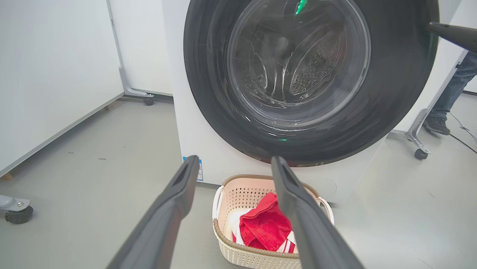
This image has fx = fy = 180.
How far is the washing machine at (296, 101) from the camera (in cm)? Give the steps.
True size ≈ 52.8 cm
Edge pixels: (174, 101), (414, 101)
Size in the image = 414 - 174 = 240 px
Depth = focal length · true size / size in the image = 180 · 52.8 / 240 = 39.6 cm
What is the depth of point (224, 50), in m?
0.411
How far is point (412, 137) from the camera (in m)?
1.022
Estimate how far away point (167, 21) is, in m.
0.388
